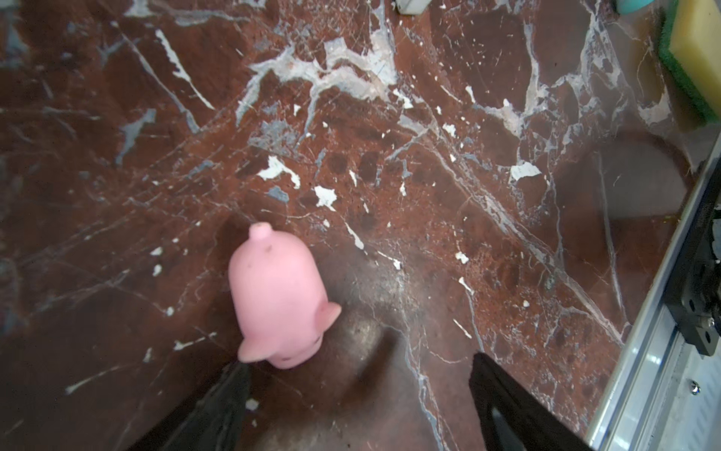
Prompt: Give me a length estimate for the small pink plastic pig. [centimetres] Leave out the unit.
Response: 4.6

Prompt: Depth of the small pink plastic pig from the viewer? [centimetres] Leave out the unit.
Response: 8.3

Prompt: Judging by the image, how wide do you think the small pink plastic pig is? [centimetres] Leave out the unit.
Response: 3.0

